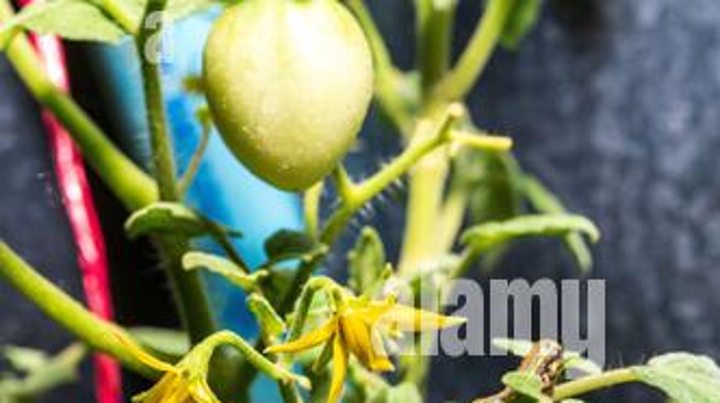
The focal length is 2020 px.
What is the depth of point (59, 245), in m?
0.586
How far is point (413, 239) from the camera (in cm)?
55.2
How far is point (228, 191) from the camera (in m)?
0.502
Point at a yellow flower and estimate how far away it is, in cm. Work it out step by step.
Pixel: (363, 336)
Edges: (270, 352), (463, 319)
Span in the image = sqrt((463 - 270)^2 + (352 - 319)^2) = 196 px
Physical span ≈ 3.7 cm
Distance = focal length * physical span / span in the image = 2020 * 3.7 / 196 = 38.1 cm
